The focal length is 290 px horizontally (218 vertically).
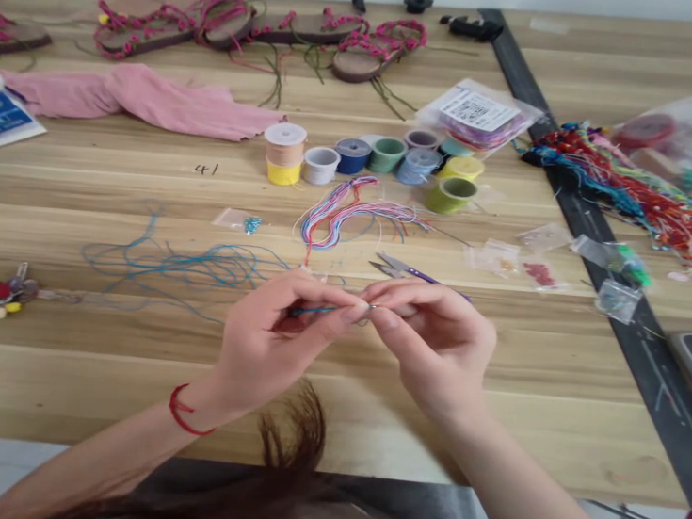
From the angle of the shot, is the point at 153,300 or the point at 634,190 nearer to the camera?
the point at 153,300

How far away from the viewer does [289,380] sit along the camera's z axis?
16.3 centimetres

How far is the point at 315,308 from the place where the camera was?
179mm

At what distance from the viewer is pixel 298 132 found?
34.6 cm

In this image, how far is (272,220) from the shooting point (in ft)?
1.216

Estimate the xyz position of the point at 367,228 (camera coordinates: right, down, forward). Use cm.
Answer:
(2.4, -5.3, 39.4)

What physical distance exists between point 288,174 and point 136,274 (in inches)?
10.19

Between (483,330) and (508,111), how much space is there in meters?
0.342

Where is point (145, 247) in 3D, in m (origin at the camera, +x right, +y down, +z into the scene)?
(-0.242, -0.020, 0.313)

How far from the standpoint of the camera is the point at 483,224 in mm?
435

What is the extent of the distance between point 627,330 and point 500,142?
0.997ft

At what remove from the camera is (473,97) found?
1.258ft

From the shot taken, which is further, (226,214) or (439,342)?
(226,214)

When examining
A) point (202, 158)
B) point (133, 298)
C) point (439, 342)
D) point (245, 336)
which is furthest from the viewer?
point (202, 158)

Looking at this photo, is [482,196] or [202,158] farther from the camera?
[482,196]

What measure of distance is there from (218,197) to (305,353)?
320mm

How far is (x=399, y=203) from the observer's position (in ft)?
1.392

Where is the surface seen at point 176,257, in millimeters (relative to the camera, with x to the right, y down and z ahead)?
(-201, -4, 316)

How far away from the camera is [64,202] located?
323 millimetres

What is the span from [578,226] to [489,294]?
7.78 inches

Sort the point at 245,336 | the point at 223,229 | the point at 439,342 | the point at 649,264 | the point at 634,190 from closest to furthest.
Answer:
the point at 245,336 < the point at 439,342 < the point at 223,229 < the point at 649,264 < the point at 634,190

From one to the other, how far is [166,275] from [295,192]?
0.732 ft

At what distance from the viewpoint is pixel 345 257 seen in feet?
1.194
